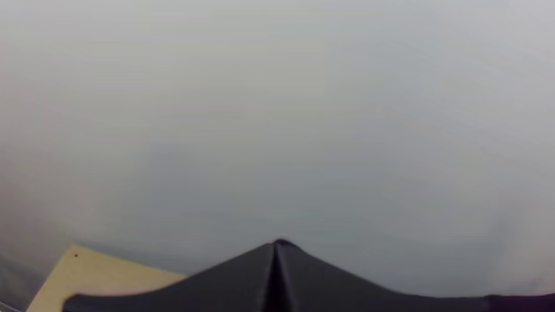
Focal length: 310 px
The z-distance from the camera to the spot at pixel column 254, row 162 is 18 inches.
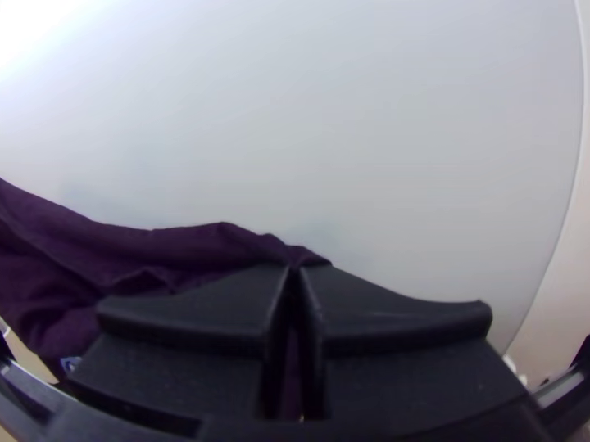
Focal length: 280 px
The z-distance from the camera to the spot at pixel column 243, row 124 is 18 inches.
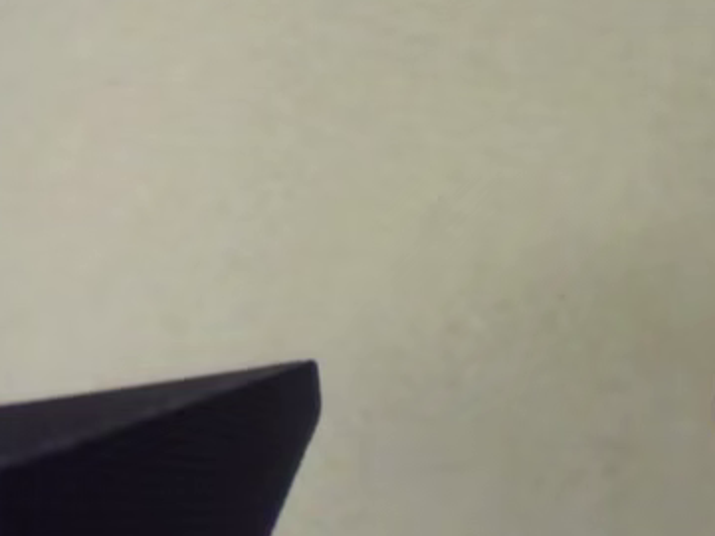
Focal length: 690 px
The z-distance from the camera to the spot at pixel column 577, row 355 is 10 inches.
